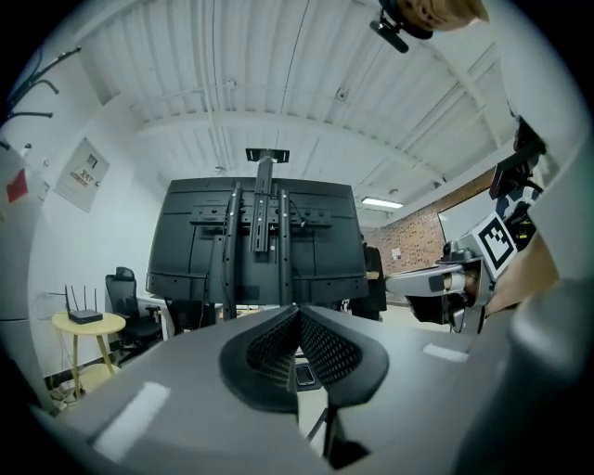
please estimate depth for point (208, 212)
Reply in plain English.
Along the camera's viewing axis, point (208, 212) is 57.1 centimeters out.
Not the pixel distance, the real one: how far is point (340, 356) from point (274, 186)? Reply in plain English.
distance from point (340, 356) to point (274, 186) is roughly 76.9 centimeters
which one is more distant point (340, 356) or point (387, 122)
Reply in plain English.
Given point (340, 356) and point (387, 122), the farther one from the lens is point (387, 122).
